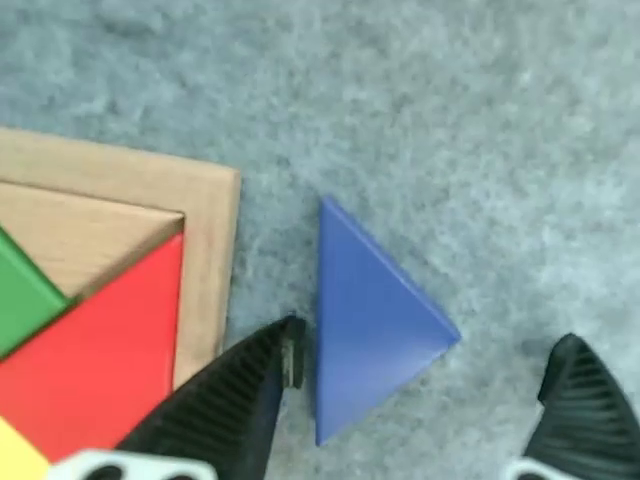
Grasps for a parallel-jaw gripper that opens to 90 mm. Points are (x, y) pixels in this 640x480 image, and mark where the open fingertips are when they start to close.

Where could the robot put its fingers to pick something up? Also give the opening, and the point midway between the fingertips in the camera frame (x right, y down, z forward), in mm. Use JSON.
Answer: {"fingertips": [[271, 318], [499, 323]], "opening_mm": 56, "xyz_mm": [13, 20, 112]}

